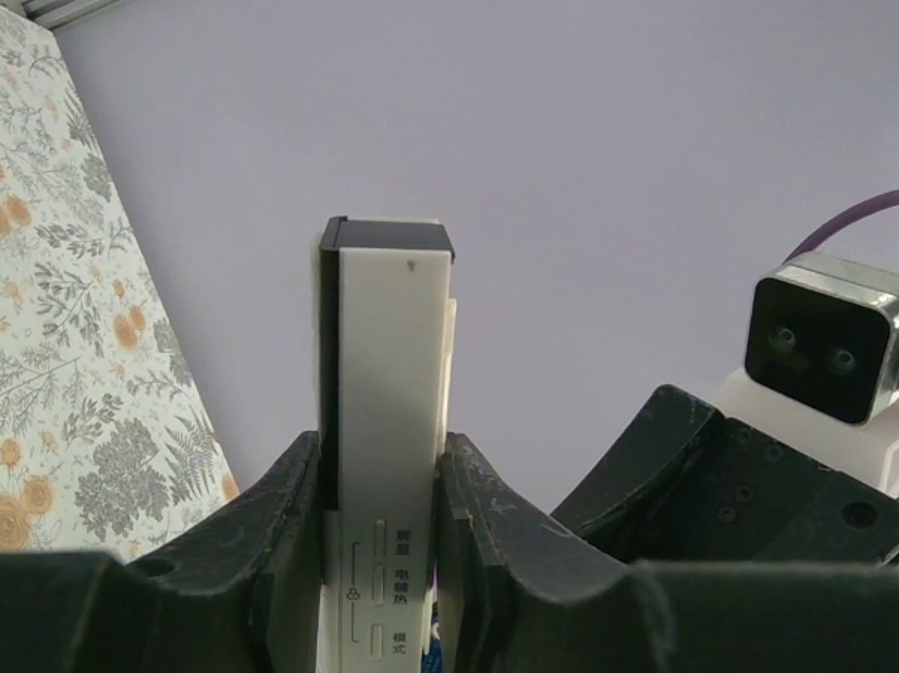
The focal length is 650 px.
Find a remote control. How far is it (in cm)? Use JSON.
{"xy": [386, 344], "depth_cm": 10.9}
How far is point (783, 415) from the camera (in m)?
0.207
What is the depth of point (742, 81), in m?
0.711
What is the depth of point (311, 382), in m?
0.827
